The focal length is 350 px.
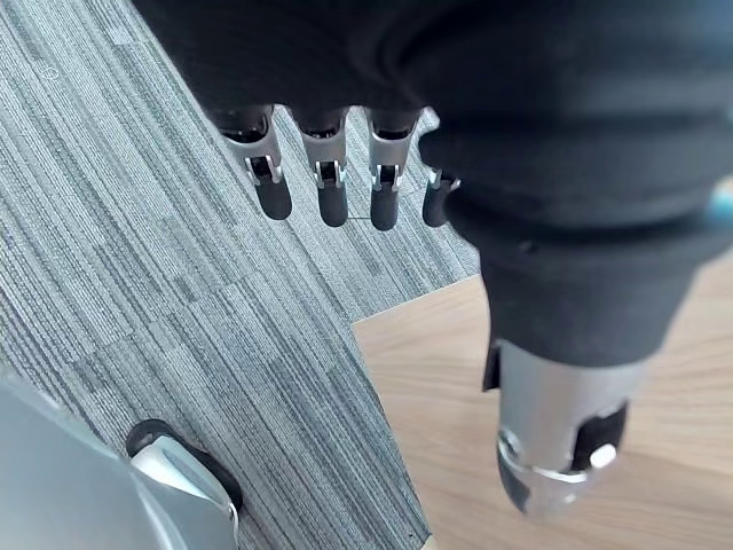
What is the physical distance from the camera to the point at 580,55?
3.5 centimetres

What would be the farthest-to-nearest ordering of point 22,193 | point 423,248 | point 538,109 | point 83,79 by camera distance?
point 423,248 → point 83,79 → point 22,193 → point 538,109

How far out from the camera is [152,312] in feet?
1.730

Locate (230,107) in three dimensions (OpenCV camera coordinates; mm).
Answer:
(-33, -40, 79)

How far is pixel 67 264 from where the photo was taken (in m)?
0.492

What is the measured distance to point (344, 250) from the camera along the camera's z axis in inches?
28.21

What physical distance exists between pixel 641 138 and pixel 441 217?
11.2 cm

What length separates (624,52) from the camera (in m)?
0.034

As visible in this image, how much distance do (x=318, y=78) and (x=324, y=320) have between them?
0.608 m

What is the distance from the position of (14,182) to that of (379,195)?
61.4 cm

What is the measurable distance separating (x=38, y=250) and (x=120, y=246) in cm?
9.5

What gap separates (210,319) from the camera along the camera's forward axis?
56.2 centimetres

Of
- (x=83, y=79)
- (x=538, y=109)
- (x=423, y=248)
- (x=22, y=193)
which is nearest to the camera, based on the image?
(x=538, y=109)

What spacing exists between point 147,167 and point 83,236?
0.488 ft

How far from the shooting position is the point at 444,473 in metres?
0.509

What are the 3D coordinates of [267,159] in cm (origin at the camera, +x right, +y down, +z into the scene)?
(-4.1, -4.7, 13.1)

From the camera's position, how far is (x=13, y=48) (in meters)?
0.523

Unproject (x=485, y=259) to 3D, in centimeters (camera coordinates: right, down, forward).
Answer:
(1.7, -0.4, 5.4)

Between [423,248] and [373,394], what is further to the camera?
[423,248]

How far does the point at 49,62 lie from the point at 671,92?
82.2cm

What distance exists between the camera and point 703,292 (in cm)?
21.1

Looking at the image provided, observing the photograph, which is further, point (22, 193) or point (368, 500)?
point (368, 500)

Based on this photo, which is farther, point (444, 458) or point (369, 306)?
point (369, 306)
